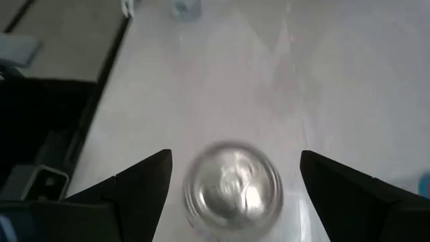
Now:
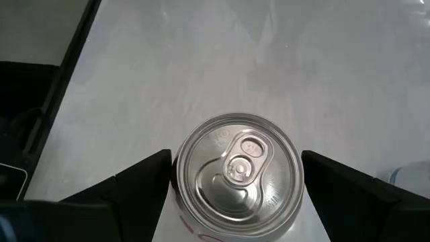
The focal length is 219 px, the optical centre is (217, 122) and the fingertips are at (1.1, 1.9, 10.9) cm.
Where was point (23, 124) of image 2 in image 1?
[65, 136]
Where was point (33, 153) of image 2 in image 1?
[72, 161]
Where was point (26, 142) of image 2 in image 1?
[67, 152]
